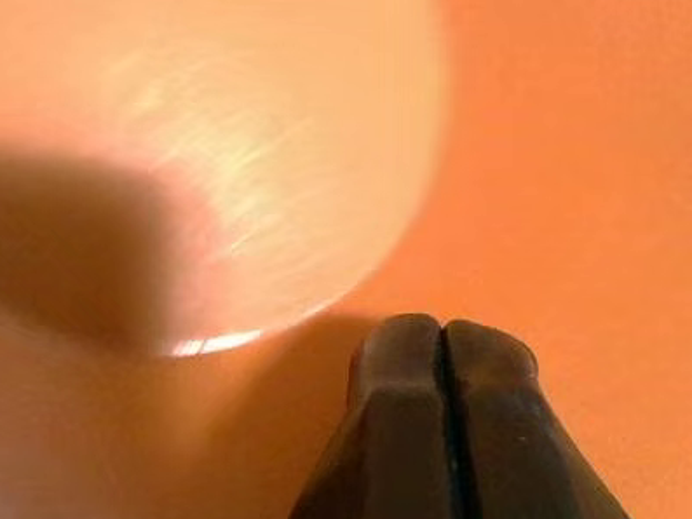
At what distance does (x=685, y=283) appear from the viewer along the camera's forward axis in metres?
0.106

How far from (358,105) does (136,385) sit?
0.055 metres

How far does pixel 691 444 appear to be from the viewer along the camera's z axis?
95 millimetres

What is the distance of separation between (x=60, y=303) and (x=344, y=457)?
0.052 m

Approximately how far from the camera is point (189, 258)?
10.4 centimetres

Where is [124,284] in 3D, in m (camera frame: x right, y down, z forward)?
(-0.031, 0.004, 0.101)

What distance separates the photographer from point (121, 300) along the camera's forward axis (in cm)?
10.1

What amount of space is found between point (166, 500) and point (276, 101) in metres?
0.060

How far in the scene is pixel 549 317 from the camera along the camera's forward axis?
10.8cm

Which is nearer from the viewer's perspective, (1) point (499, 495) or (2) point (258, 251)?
(1) point (499, 495)

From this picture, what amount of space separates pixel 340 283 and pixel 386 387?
0.039 meters

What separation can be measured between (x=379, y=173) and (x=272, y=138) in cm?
1.8

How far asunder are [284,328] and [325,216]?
0.061 feet

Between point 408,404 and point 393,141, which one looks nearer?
point 408,404

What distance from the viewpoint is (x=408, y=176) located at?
4.55 inches

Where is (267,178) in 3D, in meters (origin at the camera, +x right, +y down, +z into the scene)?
(-0.012, -0.012, 0.108)

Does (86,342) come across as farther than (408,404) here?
Yes

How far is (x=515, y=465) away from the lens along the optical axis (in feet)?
0.204

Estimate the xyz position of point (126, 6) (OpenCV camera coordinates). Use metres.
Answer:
(-0.031, -0.036, 0.103)

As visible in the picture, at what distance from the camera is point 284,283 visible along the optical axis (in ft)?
0.357

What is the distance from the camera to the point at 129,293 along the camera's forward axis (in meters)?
0.101
